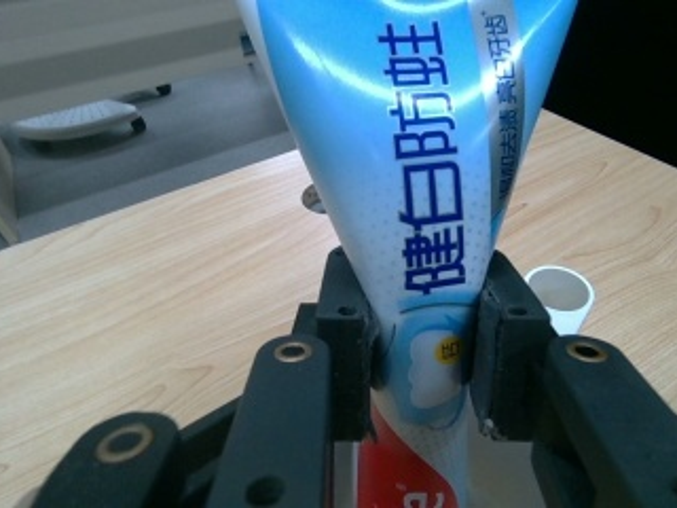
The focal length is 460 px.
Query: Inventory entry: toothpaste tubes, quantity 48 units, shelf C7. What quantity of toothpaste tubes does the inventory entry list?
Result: The entry lists 48 units of toothpaste tubes.
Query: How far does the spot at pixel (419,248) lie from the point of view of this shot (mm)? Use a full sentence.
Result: The spot at pixel (419,248) is at a depth of 79 millimeters.
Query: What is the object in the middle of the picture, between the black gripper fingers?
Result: It is a blue and white toothpaste tube with a red part and Chinese writing on it.
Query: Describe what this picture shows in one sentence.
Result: A black gripper holds a blue, white and red toothpaste tube above a light wood-grain table, with a small white open-topped container behind it.
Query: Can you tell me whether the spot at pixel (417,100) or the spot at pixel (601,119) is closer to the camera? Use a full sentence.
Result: In the depth comparison of the spot at pixel (417,100) and the spot at pixel (601,119), the closer one is the spot at pixel (417,100).
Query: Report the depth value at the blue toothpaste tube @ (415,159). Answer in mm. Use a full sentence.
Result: The camera is separated from the blue toothpaste tube @ (415,159) by 75 millimeters.
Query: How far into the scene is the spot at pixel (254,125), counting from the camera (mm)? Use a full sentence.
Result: The spot at pixel (254,125) sits 1833 millimeters from the camera.
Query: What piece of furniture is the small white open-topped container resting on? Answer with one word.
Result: Table
